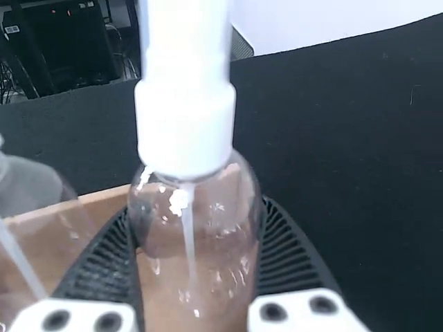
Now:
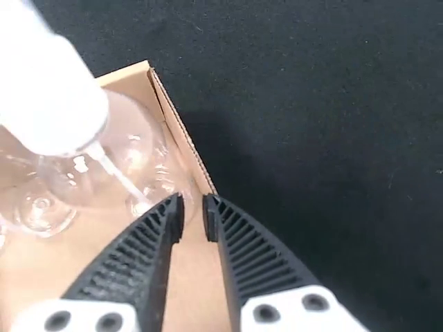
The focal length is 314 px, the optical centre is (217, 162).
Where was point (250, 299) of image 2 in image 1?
on the gripper
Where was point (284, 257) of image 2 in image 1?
on the gripper
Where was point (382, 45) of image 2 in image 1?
out of view
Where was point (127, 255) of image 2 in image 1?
on the gripper
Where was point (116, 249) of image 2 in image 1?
on the gripper
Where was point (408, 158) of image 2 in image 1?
out of view
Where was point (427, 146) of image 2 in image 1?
out of view
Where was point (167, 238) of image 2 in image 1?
on the gripper
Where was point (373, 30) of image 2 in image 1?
out of view
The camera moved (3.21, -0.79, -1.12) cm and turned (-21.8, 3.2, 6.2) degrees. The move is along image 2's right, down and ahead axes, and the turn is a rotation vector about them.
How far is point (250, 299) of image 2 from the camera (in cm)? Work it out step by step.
Match in image 1: it moves with the camera, so can't triangulate
Depth ≈ 8.2 cm
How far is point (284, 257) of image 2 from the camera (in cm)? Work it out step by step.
Match in image 1: it moves with the camera, so can't triangulate
Depth ≈ 9.4 cm
